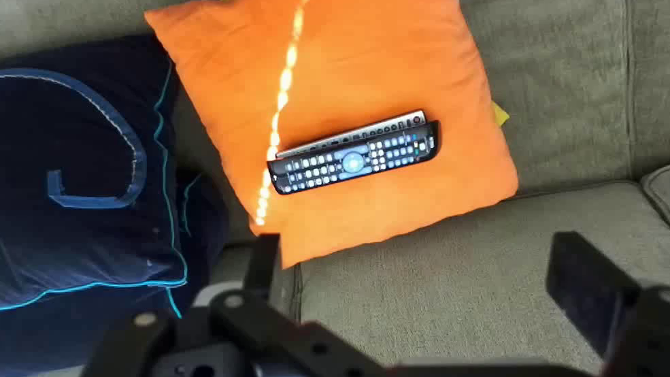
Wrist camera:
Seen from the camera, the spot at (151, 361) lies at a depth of 9.7 cm.
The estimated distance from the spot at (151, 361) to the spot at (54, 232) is 58.6 cm.
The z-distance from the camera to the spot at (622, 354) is 9.1 cm.
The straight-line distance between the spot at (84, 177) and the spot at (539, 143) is 68.0 cm.
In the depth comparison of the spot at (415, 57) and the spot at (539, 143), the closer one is the spot at (415, 57).
